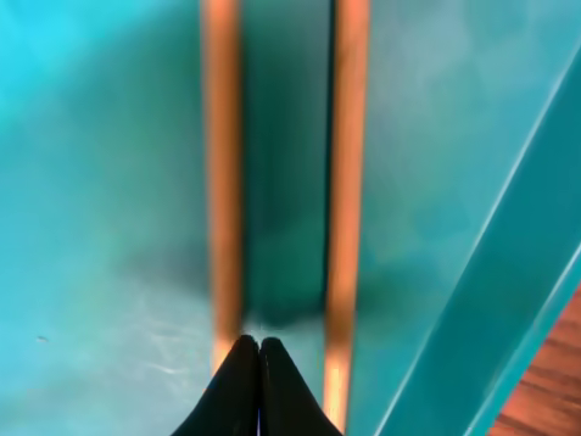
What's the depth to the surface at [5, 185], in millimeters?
95 millimeters
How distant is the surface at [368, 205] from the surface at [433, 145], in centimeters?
2.0 centimeters
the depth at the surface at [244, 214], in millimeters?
98 millimeters
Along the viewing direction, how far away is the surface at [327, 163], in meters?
0.096 meters
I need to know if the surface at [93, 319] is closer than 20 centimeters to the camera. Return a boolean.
true
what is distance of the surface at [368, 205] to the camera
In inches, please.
3.9 inches
